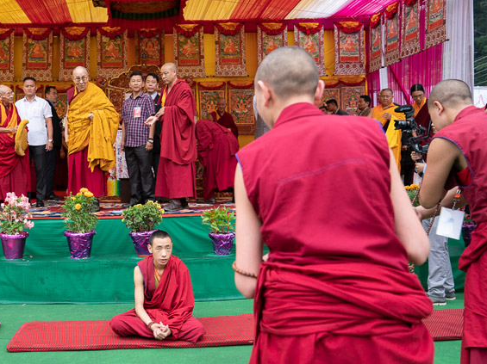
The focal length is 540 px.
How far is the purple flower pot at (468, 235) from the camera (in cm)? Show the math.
Edge pixels: (473, 225), (465, 247)
Actual size ≈ 20.2 cm
Size in pixels = sqrt((473 - 465)^2 + (247 - 225)^2) = 23 px
Distance from the camera = focal length * actual size / size in pixels = 540 * 20.2 / 23 = 474.3 cm
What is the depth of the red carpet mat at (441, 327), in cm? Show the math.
Edge pixels: (423, 322), (463, 322)
Actual size ≈ 25.9 cm
Size in pixels = 463 - 423 = 40 px
Distance from the camera = focal length * actual size / size in pixels = 540 * 25.9 / 40 = 349.6 cm
